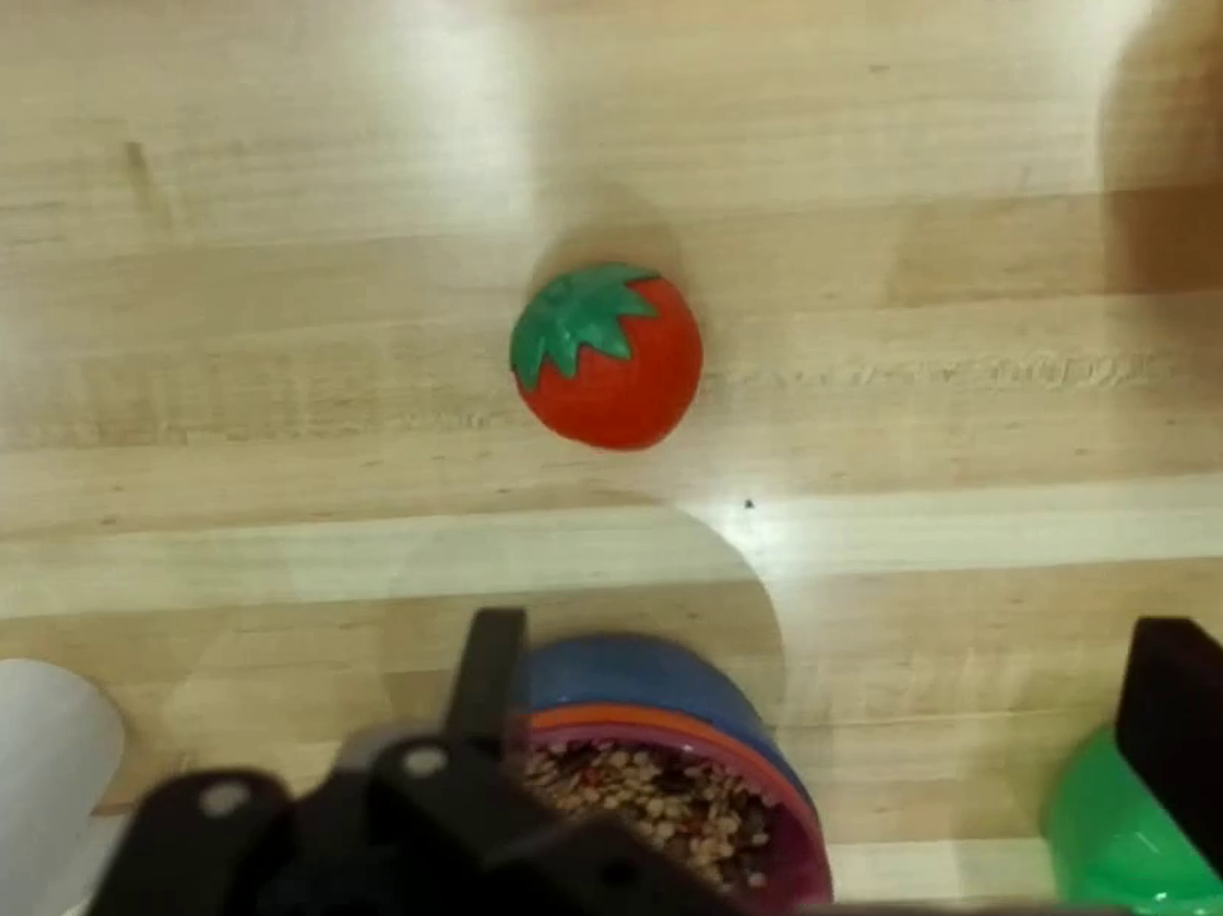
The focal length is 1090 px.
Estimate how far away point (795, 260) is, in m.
0.272
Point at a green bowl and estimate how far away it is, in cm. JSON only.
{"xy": [1106, 818], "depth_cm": 31.6}
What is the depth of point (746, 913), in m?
0.086
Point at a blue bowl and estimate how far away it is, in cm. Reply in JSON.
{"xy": [630, 671], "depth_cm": 29.6}
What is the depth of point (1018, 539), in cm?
30.8
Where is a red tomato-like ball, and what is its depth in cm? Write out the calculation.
Pixel: (630, 369)
Endpoints: (512, 328), (699, 379)
Apparent span = √((699 - 512)² + (379 - 328)²) = 194 px
Real span ≈ 4.4 cm
Depth = focal length · real span / apparent span = 1090 · 4.4 / 194 = 24.7 cm
